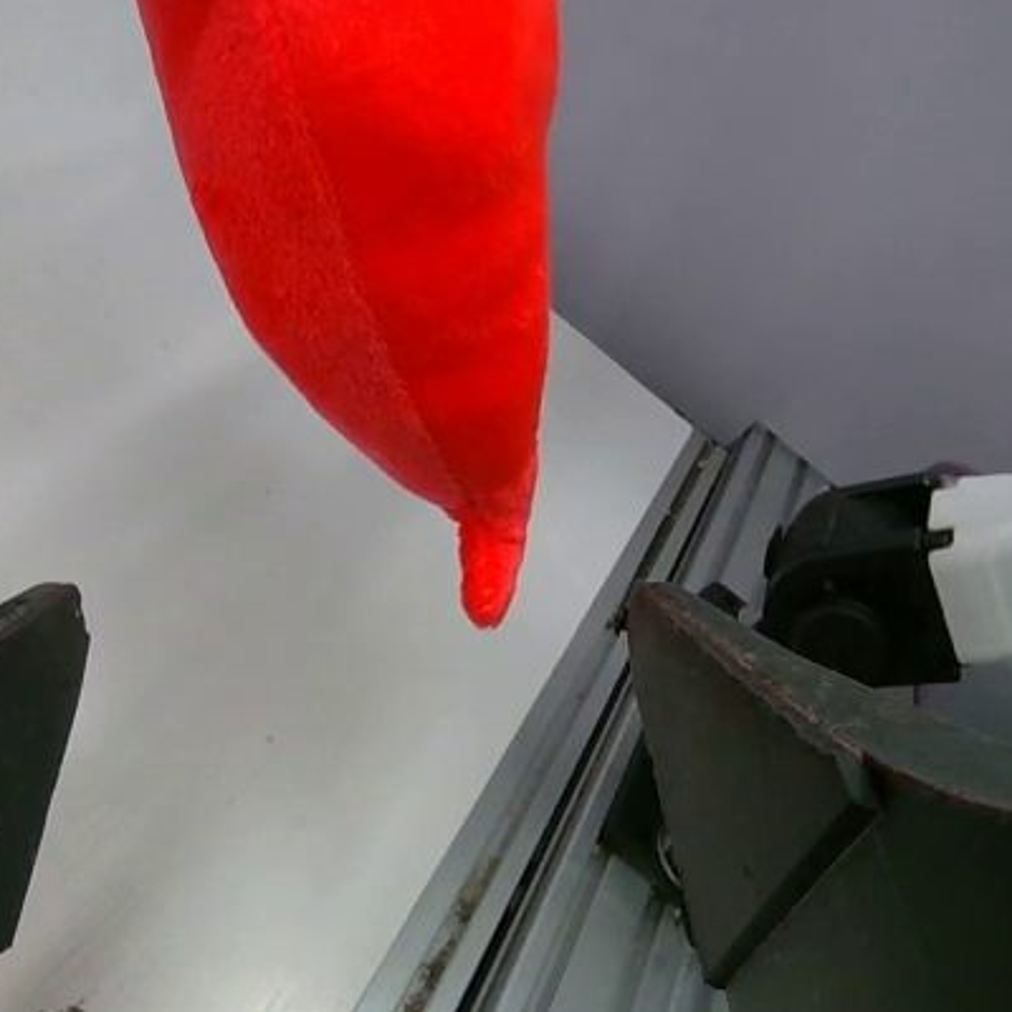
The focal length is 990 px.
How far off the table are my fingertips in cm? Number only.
20.3
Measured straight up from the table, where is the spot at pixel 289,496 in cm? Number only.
0.0
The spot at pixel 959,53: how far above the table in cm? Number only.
25.9
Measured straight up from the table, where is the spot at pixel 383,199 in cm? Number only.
24.4
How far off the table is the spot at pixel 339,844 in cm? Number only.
0.0
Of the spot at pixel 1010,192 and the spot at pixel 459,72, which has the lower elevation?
spot at pixel 1010,192
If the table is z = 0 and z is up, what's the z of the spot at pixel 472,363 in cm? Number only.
22.7
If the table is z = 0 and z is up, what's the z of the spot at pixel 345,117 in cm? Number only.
25.1
